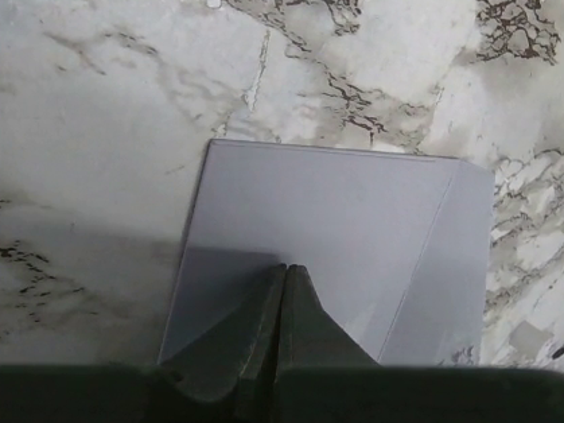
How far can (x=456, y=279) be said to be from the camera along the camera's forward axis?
21.4 centimetres

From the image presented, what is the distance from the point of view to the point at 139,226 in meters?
0.116

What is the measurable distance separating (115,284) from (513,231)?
21.3cm

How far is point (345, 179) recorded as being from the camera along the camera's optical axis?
0.152 m

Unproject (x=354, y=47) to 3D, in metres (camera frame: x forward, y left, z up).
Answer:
(0.133, -0.018, 0.041)

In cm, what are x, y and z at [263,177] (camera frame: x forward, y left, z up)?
(13.2, 0.5, 0.9)

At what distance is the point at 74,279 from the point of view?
4.39 inches

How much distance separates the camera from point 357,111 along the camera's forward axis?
0.144 m

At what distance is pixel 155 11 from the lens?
0.316 feet

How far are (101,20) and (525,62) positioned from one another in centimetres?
16.1

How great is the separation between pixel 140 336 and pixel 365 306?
8.8 cm

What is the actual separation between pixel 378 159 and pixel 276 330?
0.252 ft

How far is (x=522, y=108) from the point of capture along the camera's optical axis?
8.22 inches

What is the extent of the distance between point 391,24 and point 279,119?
4.1 centimetres

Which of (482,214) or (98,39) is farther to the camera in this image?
(482,214)

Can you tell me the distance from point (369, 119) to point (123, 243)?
2.99 inches

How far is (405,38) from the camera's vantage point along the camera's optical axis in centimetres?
14.3

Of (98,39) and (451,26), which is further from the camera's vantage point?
(451,26)

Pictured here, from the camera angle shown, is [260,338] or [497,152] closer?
[260,338]

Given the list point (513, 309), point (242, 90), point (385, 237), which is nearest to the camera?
point (242, 90)

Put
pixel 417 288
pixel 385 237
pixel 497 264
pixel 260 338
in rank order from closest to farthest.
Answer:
1. pixel 260 338
2. pixel 385 237
3. pixel 417 288
4. pixel 497 264

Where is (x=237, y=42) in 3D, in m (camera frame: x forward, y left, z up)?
(0.110, 0.009, 0.035)

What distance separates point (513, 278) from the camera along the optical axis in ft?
0.976
